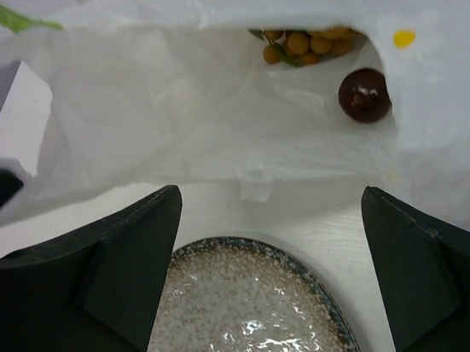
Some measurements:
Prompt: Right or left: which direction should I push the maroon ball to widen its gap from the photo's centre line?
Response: right

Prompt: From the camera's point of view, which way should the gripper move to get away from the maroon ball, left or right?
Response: left

